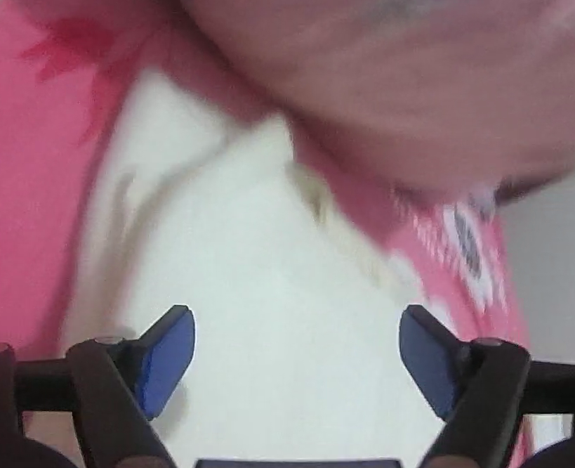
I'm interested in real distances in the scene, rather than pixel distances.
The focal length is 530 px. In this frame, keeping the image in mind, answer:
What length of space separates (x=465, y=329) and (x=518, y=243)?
4.764 ft

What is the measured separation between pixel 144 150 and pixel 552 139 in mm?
303

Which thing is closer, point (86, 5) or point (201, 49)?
point (86, 5)

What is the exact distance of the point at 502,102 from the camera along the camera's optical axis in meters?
0.333

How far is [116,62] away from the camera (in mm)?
297

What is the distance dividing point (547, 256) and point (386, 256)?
159.3 cm

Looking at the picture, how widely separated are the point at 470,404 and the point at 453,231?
75.7cm

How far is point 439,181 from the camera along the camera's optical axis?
0.509 meters

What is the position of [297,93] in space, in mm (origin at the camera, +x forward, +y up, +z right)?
(377, 103, 7)

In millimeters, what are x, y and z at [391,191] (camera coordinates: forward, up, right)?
(621, 50, 124)

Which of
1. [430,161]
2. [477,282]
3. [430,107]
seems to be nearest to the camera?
[430,107]

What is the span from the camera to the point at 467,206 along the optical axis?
98.6 centimetres

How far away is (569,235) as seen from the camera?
1.832 m

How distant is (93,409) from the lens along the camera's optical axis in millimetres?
76

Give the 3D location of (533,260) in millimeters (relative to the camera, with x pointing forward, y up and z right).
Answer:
(1878, -112, 944)

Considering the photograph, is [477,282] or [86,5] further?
[477,282]

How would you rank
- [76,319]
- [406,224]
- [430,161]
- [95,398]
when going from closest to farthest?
[95,398] → [76,319] → [430,161] → [406,224]

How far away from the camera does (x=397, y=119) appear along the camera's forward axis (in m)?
0.373

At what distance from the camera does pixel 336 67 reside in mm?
333

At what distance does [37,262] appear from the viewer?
0.671 feet

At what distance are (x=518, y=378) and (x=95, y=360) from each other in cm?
7.7

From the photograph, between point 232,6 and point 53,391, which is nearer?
point 53,391

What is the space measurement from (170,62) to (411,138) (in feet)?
0.669
